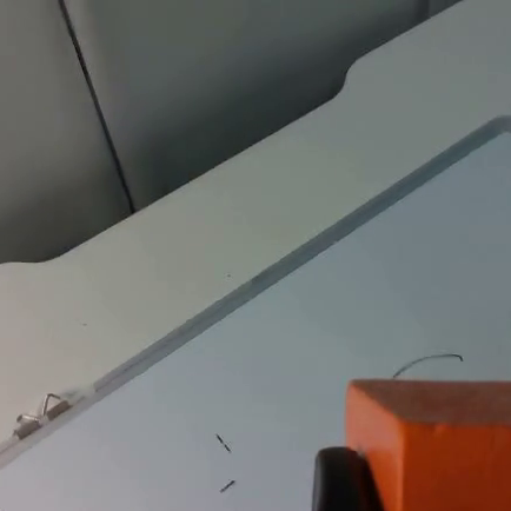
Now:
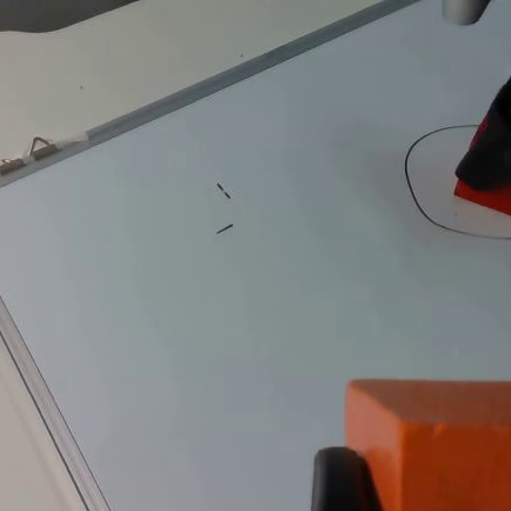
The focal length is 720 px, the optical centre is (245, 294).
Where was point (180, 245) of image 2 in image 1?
[189, 508]
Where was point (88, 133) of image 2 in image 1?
[95, 386]
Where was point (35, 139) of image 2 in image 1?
[48, 396]
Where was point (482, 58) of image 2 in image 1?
[449, 272]
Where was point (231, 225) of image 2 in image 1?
[233, 482]
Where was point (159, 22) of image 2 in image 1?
[149, 244]
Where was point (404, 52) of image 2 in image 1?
[377, 269]
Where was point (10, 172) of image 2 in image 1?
[27, 436]
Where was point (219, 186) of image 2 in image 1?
[219, 438]
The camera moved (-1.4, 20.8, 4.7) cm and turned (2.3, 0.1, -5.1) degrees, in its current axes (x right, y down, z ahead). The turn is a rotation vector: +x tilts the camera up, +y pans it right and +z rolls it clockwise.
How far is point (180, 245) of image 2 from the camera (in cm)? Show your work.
In image 1: (189, 508)
Lens distortion: small
Corrected for the turn = (189, 508) rotated by (-2.3, -0.1, 5.1) degrees = (167, 534)
Shift in y = 534 − 245 = 289 px
Pixels from centre = 534 − 294 = 240 px
Depth = (focal length × move down − pixels from centre × move ahead) / shift = (720 × 20.8 − 240 × 4.7) / 289 = (14976 − 1128) / 289 = 13848 / 289 = 47.9 cm
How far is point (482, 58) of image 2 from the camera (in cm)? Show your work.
In image 1: (449, 272)
Lens distortion: small
Corrected for the turn = (449, 272) rotated by (-2.3, -0.1, 5.1) degrees = (448, 319)
Shift in y = 319 − 58 = 261 px
Pixels from centre = 319 − 294 = 25 px
Depth = (focal length × move down − pixels from centre × move ahead) / shift = (720 × 20.8 − 25 × 4.7) / 261 = (14976 − 117.5) / 261 = 14858.5 / 261 = 56.9 cm
